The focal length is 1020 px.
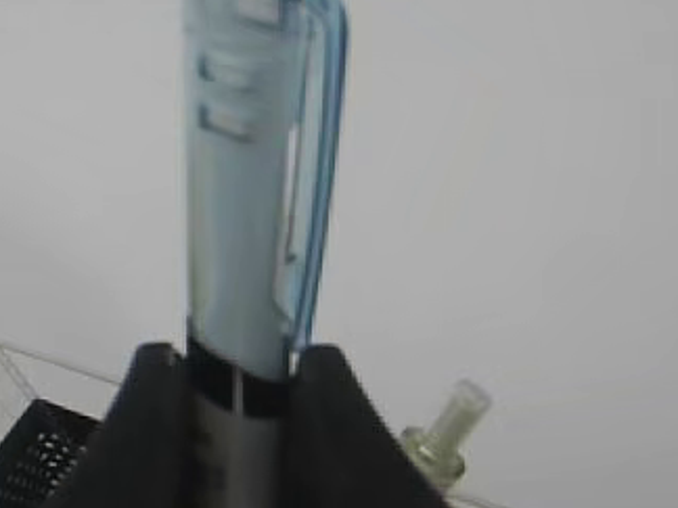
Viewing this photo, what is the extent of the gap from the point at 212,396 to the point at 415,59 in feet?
1.289

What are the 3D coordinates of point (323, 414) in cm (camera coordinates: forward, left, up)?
(10.0, 0.2, -1.5)

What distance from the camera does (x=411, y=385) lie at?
0.337 m

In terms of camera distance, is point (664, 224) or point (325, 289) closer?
point (325, 289)

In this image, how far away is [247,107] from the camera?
0.306ft

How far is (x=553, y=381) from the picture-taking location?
34.2 cm

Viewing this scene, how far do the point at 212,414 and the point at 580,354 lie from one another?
0.259 m

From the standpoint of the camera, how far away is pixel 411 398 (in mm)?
332

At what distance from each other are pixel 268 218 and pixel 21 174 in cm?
32.9

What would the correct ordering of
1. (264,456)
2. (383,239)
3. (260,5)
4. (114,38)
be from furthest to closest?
(114,38)
(383,239)
(264,456)
(260,5)

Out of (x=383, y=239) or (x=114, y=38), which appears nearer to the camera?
(x=383, y=239)

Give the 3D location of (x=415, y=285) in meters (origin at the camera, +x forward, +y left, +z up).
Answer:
(0.371, -0.027, -0.011)

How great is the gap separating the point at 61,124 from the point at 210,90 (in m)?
0.357

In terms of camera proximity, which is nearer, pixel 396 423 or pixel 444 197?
pixel 396 423

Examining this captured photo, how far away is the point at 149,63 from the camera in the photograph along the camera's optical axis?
0.472m

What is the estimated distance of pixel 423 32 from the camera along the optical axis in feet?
1.653

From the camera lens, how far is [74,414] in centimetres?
18.8

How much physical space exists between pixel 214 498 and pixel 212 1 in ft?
0.182

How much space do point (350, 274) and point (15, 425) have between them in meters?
0.202

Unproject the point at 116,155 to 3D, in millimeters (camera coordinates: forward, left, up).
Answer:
(417, 92, 40)

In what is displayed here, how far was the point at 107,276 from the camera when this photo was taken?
1.195ft

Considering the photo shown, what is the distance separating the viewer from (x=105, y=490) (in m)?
0.087

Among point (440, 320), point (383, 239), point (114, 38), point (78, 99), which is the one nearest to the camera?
point (440, 320)
